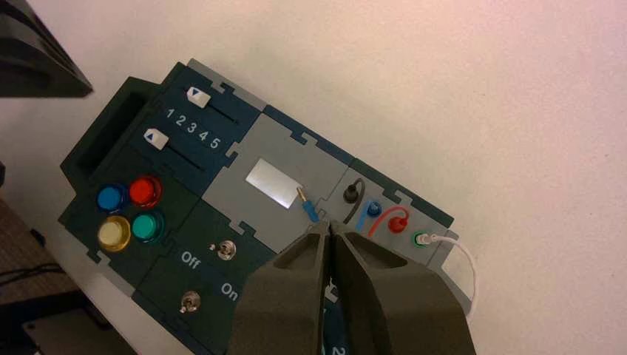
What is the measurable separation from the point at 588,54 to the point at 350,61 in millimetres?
276

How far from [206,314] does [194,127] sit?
0.17 metres

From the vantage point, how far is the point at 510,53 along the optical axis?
37.5 cm

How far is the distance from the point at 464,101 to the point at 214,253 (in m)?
0.32

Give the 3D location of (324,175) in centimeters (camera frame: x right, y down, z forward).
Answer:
(1.2, -0.3, 28.3)

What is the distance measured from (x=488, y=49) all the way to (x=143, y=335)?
0.53 metres

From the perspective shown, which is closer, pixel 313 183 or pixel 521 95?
pixel 313 183

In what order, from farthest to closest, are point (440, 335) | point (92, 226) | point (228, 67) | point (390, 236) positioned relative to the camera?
point (228, 67) → point (92, 226) → point (390, 236) → point (440, 335)

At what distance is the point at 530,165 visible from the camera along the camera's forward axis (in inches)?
13.66

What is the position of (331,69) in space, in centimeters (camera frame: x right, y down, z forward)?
(2.6, -13.8, 39.8)

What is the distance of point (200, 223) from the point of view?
28.6 cm

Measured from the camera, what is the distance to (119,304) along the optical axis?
1.215ft

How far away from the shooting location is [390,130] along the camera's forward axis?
37.3 cm

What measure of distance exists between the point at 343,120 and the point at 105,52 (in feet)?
1.16

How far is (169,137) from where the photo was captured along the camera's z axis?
306 millimetres

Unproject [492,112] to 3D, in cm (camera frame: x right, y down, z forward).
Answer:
(21.1, -7.7, 36.4)

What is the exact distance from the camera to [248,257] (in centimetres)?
27.5

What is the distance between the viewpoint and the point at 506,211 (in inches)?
13.40

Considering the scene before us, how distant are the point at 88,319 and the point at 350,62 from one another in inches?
29.47

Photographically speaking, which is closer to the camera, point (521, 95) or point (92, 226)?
point (92, 226)

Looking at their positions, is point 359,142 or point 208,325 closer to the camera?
point 208,325

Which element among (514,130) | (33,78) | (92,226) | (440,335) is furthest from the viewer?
(514,130)

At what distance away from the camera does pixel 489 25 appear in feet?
1.26
